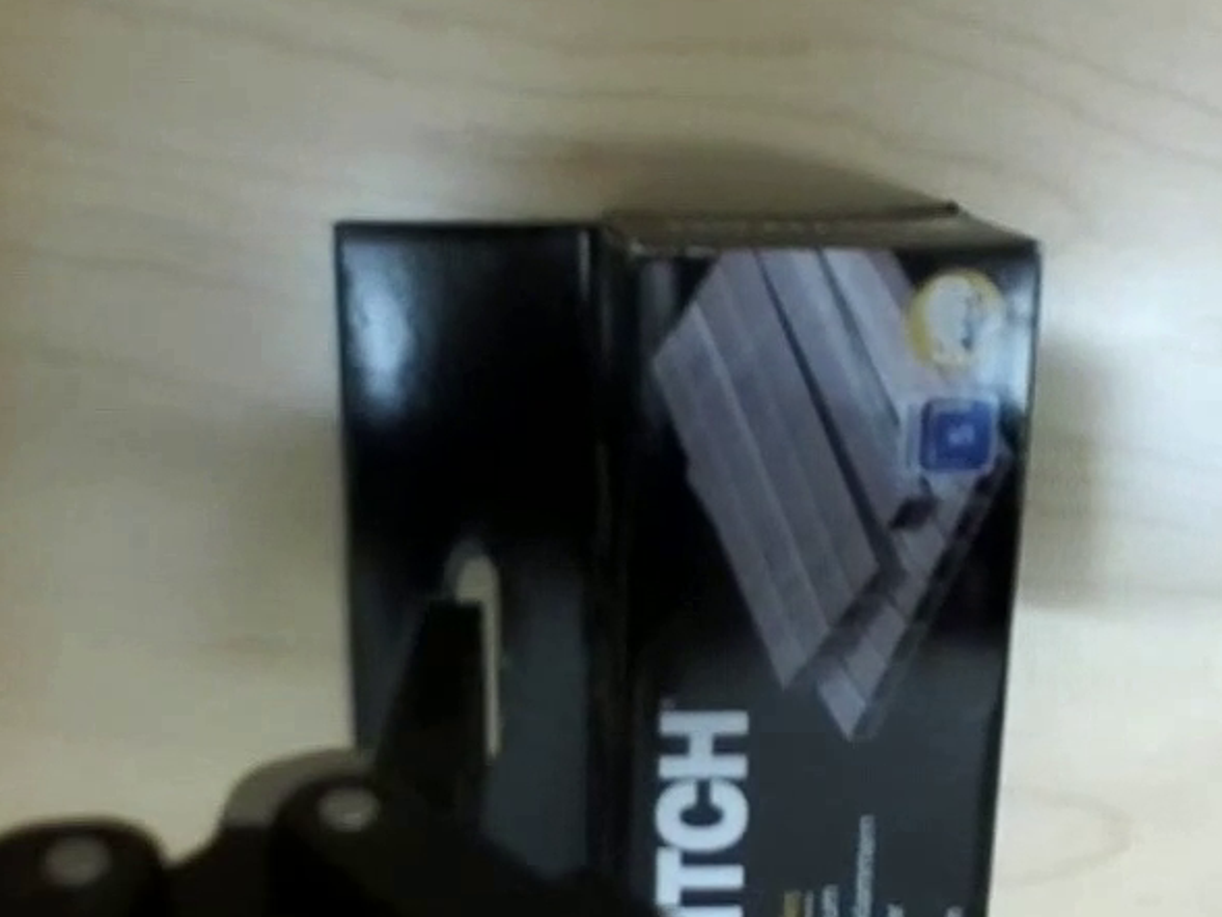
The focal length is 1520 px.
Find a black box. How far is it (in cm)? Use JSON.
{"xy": [689, 407], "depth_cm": 14.7}
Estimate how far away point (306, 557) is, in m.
0.184
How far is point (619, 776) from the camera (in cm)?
16.0
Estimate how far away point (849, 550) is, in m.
0.152
